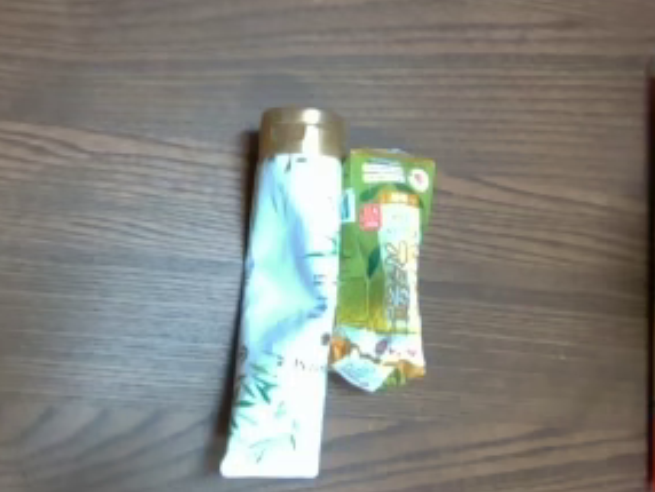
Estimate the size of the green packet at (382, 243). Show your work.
Actual size ~ 13.9 cm
Opposite edges: (376, 390), (387, 153)
Size in the image = sqrt((387 - 376)**2 + (390 - 153)**2) = 237 px
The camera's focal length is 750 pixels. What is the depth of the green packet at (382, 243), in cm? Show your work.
Distance from the camera = focal length * actual size / size in the image = 750 * 13.9 / 237 = 44.0 cm
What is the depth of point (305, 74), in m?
0.47
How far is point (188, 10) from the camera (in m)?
0.46
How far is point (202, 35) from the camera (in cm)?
45.9
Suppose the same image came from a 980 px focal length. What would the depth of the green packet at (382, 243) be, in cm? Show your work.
Distance from the camera = focal length * actual size / size in the image = 980 * 13.9 / 237 = 57.5 cm
